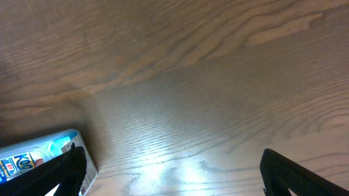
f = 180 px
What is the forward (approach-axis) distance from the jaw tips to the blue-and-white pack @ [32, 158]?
Around 16.6 cm
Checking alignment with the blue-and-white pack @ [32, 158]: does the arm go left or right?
Left
